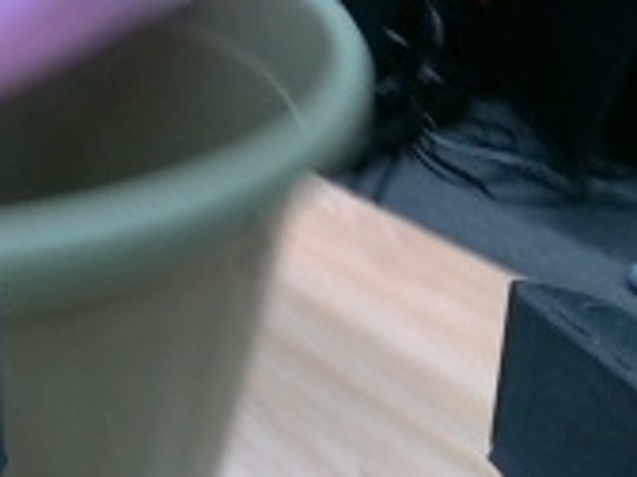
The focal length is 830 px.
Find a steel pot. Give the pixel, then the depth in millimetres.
can't see any steel pot

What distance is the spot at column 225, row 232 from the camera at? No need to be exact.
148 mm

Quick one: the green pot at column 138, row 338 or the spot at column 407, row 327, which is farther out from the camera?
the spot at column 407, row 327

